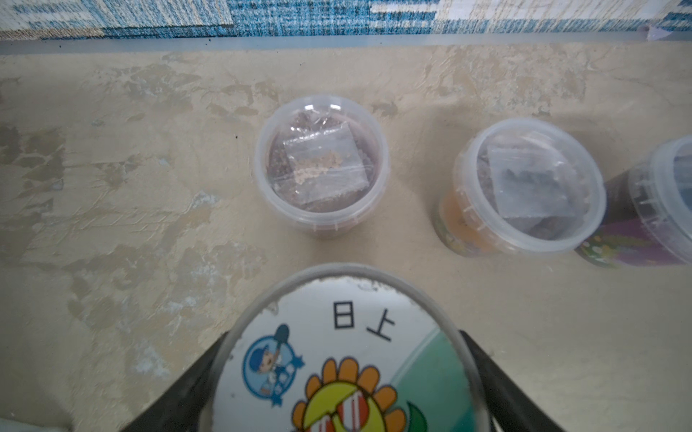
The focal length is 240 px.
Query: Tell me the end-effector-frame translation to the orange-labelled tub at 525,188. (Unit: cm)
Result: right 9.4 cm, then up 4.3 cm, then forward 5.7 cm
Query: How big is the gap between the gripper tips and the brownish tub at 321,164 (cm)?
Result: 8.1 cm
Query: Am I, at my fingertips, closer than 1 cm to the tall seed jar at 337,393? Answer yes or no.
Result: no
